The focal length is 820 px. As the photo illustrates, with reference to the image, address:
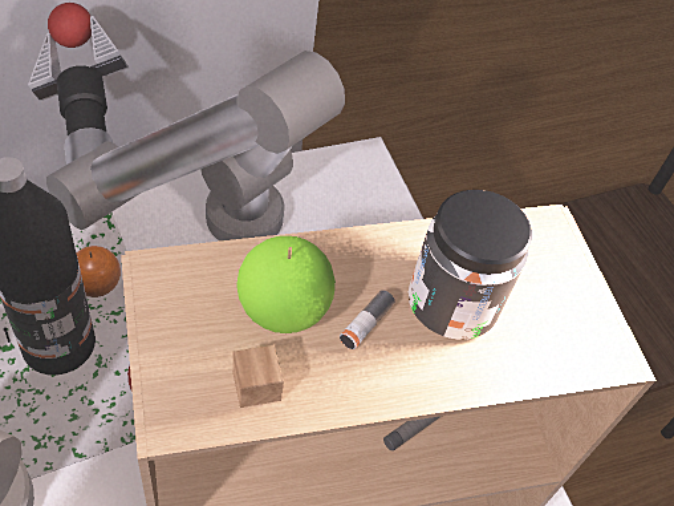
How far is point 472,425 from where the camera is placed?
764 millimetres

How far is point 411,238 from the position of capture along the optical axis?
2.123ft

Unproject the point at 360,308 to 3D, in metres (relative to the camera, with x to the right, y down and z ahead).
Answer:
(0.017, 0.041, 0.601)

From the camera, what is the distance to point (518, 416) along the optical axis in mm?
776

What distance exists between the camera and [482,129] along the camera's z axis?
255.5 cm

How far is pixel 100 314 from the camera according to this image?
1.007 metres

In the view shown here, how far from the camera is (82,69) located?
108.8 cm

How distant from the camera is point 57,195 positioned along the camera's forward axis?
1.014 meters

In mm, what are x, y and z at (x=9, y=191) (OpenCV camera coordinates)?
(-300, -56, 733)

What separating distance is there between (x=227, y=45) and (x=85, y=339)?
0.694 metres

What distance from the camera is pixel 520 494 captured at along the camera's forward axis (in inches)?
32.66

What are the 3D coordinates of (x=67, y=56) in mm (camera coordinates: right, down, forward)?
(-453, -329, 1339)

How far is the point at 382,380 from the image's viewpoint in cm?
56.8
